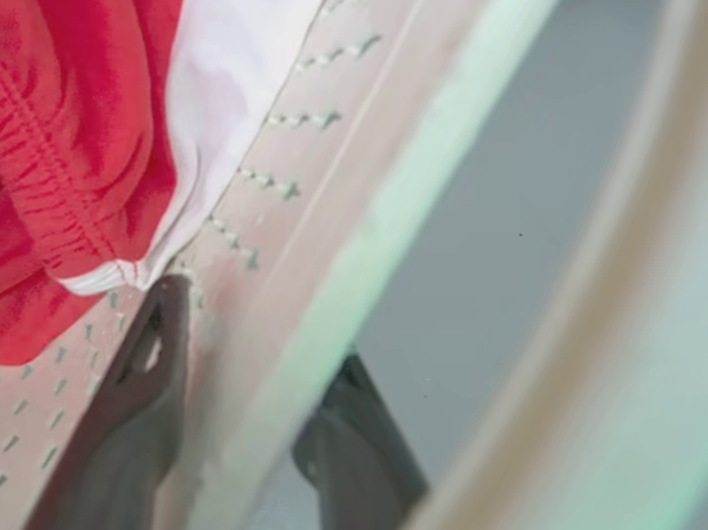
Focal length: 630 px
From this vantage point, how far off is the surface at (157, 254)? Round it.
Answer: 0.16 m
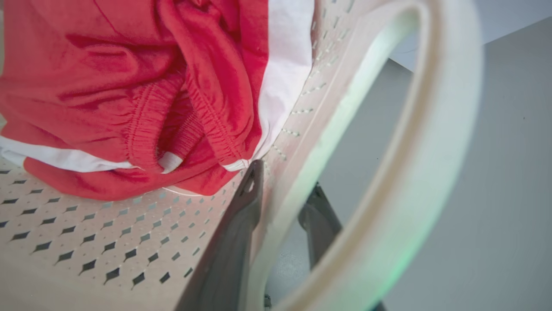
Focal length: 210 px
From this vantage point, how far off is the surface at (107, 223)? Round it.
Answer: 0.16 m
